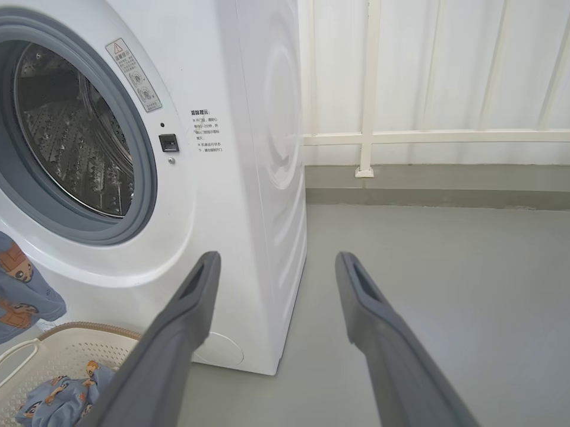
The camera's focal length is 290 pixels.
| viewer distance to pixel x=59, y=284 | 52.1 centimeters |
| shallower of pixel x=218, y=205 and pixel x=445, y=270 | Pixel x=218, y=205 |
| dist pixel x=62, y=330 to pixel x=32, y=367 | 7.4 centimeters |
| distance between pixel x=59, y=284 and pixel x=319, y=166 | 105.2 centimeters |
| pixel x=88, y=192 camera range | 55.1 centimeters |
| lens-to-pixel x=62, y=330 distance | 52.3 centimeters |
